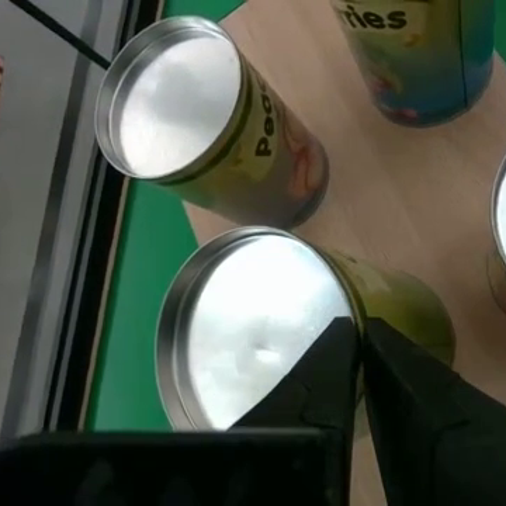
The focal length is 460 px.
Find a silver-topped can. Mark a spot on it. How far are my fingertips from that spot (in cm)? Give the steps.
Where the fingertips would meet: at (359, 336), depth ~ 11.0 cm
Silver-topped can: at (203, 134), depth ~ 16.4 cm
Ahead = object depth - fingertip depth = 16.4 - 11.0 = 5.4 cm
Right of the fingertips ~ -5.1 cm
Down from the fingertips ~ -6.3 cm
Distance = sqrt(ahead**2 + right**2 + down**2) = sqrt(5.4**2 + (-5.1)**2 + (-6.3)**2) = 9.7 cm
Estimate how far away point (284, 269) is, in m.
0.127
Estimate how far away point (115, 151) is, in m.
0.181
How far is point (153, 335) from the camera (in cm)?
32.6
